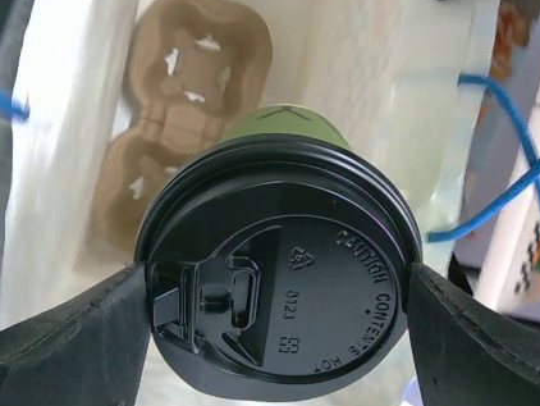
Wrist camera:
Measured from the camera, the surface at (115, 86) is 0.397 meters away.
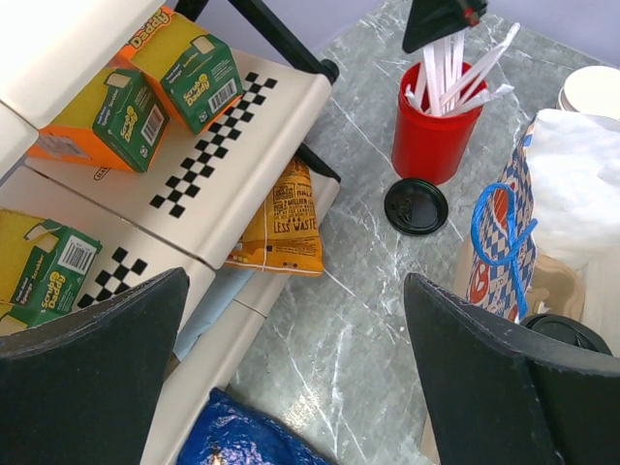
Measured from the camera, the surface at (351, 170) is 0.619 meters away.
